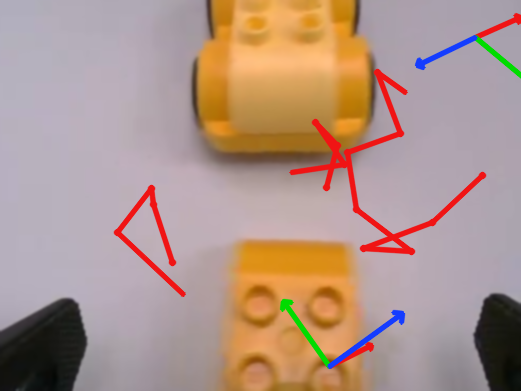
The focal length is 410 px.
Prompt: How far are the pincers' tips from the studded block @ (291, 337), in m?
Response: About 0.004 m

